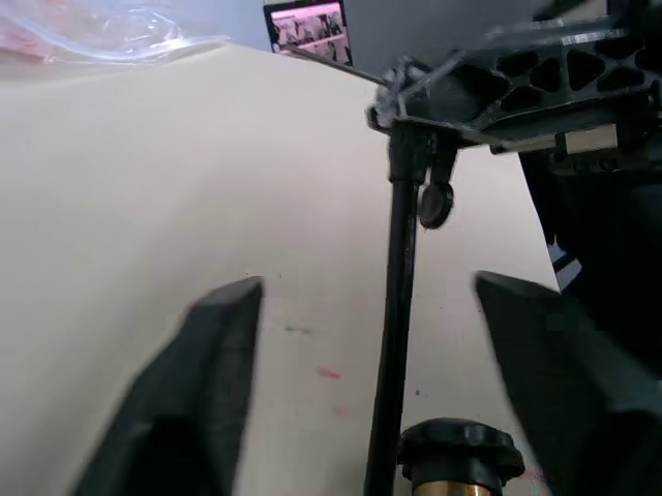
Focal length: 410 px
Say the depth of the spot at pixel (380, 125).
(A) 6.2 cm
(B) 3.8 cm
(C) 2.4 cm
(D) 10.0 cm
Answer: D
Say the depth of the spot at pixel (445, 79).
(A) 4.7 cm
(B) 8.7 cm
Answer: B
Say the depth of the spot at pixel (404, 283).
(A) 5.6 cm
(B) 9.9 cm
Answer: B
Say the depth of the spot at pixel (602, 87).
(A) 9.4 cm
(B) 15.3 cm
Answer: A
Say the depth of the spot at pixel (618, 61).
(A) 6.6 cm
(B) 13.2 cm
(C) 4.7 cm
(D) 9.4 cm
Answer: D
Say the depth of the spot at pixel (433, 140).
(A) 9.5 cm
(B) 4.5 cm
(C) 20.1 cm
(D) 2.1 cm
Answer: A
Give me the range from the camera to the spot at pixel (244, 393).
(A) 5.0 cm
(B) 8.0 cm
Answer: B
